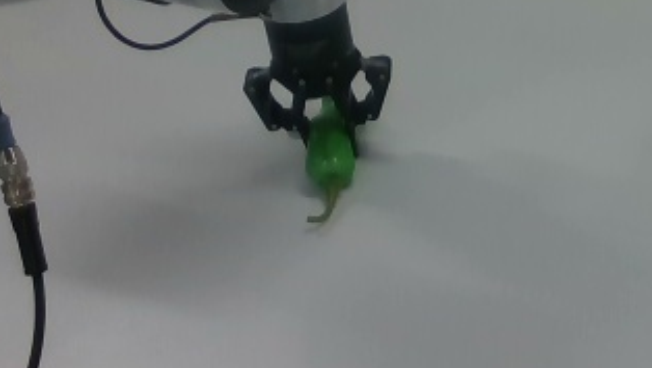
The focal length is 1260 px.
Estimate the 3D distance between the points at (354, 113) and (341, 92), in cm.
3.0
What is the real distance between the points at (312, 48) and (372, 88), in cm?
8.3
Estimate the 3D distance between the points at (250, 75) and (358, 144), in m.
0.12
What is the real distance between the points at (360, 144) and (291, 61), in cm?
13.4
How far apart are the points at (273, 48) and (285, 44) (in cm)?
2.0
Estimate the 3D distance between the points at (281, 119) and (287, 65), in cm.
8.2
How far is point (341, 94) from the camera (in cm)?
115.5
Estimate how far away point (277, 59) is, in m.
1.12
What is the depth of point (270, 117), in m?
1.17
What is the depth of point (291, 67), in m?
1.11
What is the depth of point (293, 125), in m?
1.18
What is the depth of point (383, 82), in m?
1.16
